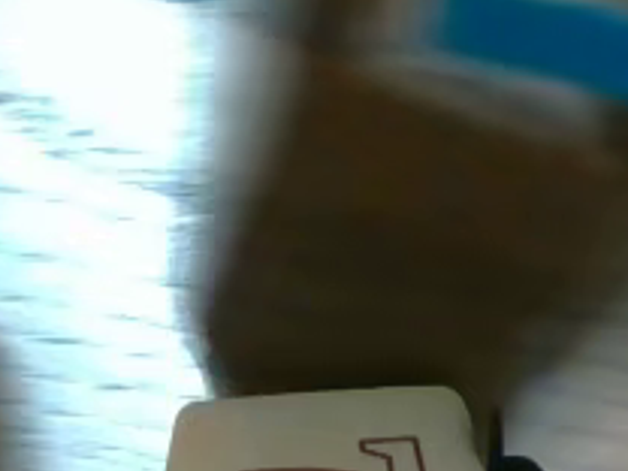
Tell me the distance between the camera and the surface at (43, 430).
Roughly 115 millimetres from the viewpoint.

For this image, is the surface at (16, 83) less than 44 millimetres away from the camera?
Nope.

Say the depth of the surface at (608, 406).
About 106 millimetres.

